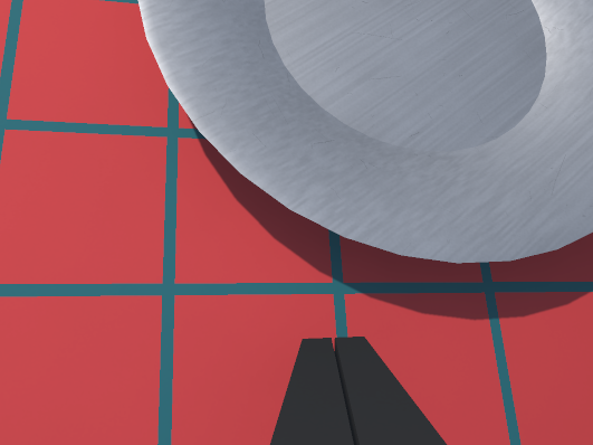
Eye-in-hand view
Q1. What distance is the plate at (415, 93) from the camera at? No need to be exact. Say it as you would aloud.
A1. sixteen centimetres

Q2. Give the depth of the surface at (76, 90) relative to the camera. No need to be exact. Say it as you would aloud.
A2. fourteen centimetres

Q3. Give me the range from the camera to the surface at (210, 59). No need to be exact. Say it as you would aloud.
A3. fourteen centimetres

